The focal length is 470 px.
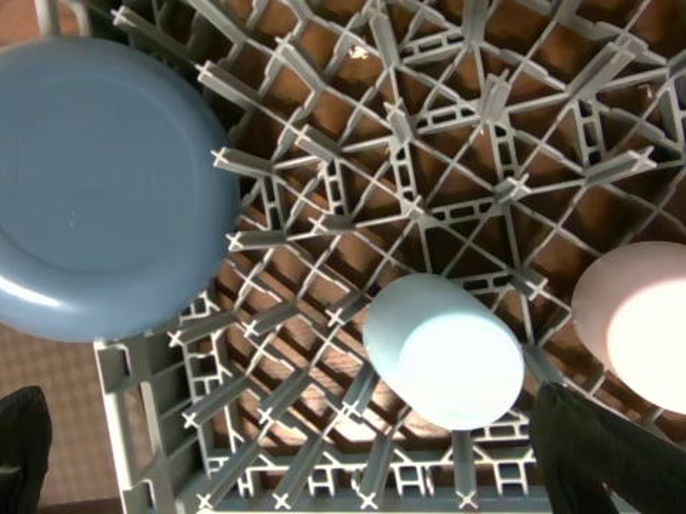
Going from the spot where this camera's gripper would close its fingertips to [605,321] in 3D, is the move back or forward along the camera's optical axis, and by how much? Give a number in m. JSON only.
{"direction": "forward", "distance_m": 0.120}

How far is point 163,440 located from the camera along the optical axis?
0.34 meters

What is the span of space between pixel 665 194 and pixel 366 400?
21.4cm

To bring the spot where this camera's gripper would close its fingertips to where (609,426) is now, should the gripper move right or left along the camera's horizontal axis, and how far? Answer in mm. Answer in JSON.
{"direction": "right", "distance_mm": 53}

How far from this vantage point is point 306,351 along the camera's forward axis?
14.27 inches

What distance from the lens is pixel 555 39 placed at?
312 mm

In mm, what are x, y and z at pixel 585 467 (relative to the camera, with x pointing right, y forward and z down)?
(39, 80, 35)

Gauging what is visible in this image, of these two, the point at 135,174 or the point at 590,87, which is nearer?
the point at 135,174

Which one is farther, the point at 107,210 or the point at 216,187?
the point at 216,187

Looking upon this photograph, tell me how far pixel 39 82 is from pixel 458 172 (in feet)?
0.87

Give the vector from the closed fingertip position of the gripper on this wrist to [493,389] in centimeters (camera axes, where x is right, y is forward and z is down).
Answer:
(7.8, 12.4, 2.6)

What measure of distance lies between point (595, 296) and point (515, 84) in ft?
0.50

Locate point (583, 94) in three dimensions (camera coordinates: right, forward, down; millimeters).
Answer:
(146, 298, -99)

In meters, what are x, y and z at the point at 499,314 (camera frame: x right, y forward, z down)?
(0.104, 0.326, 0.039)

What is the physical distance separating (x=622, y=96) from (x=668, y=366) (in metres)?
0.18

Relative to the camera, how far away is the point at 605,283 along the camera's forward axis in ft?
0.78

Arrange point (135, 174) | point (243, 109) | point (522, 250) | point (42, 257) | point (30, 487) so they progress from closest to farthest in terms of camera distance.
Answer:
point (30, 487), point (42, 257), point (135, 174), point (522, 250), point (243, 109)

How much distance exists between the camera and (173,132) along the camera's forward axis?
0.922ft

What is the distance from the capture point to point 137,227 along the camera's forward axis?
270 mm

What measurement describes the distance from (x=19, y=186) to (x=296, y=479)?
0.24 metres

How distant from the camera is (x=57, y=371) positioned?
0.41m

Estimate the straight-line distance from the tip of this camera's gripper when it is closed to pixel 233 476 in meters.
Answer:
0.27

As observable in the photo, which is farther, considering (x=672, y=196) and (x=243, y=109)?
(x=243, y=109)

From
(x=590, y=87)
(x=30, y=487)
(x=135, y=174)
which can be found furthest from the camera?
(x=590, y=87)

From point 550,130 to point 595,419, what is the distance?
265mm

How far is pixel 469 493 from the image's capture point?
10.01 inches

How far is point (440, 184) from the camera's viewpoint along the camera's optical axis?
1.058 ft
